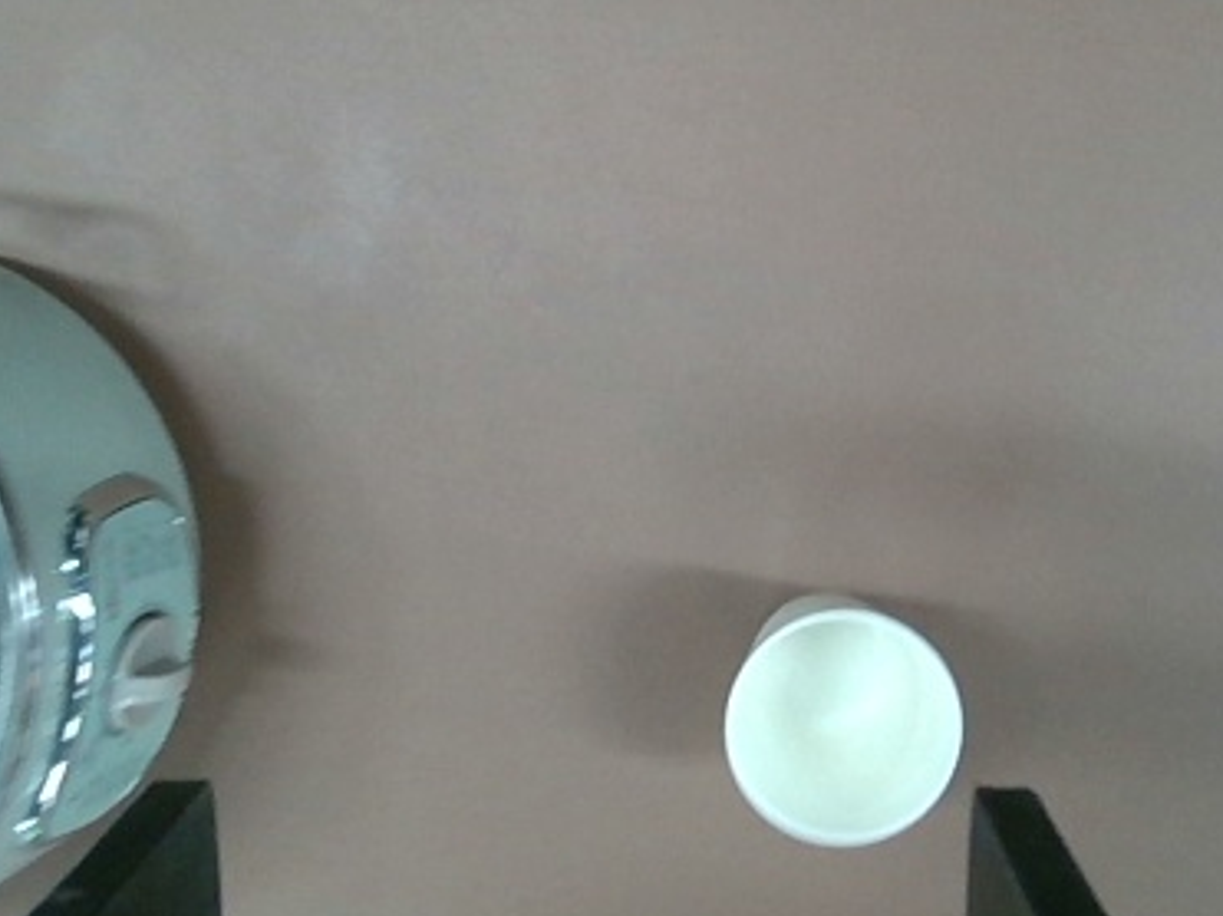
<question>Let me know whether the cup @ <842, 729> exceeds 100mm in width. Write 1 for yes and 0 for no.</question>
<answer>0</answer>
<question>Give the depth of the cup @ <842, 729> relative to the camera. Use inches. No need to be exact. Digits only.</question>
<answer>17</answer>
